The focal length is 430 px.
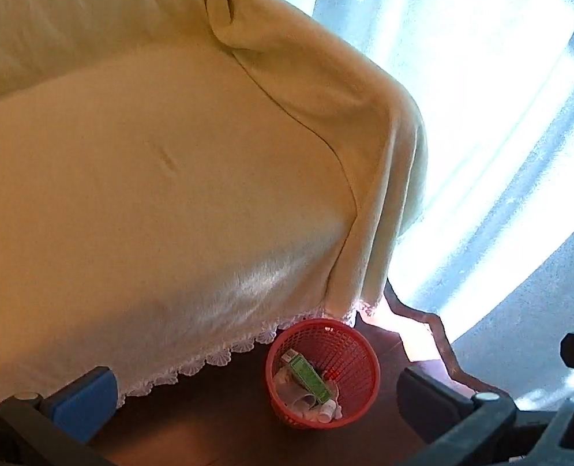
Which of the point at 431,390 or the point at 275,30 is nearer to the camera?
the point at 431,390

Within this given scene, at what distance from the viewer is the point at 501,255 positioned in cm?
73.7

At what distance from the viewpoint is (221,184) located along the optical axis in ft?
1.980

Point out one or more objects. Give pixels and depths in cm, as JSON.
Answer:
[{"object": "dark wooden floor", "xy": [212, 436], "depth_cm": 71.7}, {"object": "sofa", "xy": [85, 223], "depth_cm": 52.5}]

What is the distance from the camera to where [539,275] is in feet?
2.230

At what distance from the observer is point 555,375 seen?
706 millimetres

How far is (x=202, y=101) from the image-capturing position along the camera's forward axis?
717mm

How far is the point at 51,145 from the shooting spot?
61.1 centimetres

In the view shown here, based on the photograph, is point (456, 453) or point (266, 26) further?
point (266, 26)

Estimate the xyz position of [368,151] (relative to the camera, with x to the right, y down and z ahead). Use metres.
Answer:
(0.118, -0.120, 0.613)

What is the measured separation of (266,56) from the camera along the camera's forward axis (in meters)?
0.728

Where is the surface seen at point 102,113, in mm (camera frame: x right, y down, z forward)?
(-310, -210, 669)

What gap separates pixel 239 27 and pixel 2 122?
471 mm

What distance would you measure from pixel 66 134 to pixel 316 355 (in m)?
0.611

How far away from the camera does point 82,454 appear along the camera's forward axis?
0.066 meters

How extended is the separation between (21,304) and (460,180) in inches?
27.90

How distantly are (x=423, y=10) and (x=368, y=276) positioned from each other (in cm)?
47.8
